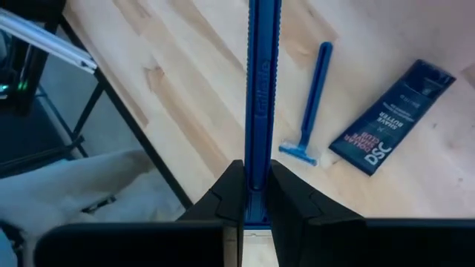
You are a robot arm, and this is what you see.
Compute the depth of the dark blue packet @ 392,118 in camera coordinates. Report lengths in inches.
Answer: 7.4 in
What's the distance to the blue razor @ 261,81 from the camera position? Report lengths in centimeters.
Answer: 7.7 cm
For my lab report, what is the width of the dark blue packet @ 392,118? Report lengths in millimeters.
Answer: 33 mm
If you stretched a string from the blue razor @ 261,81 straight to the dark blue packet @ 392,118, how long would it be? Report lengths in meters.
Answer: 0.161 m
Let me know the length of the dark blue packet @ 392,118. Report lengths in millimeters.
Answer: 99 mm
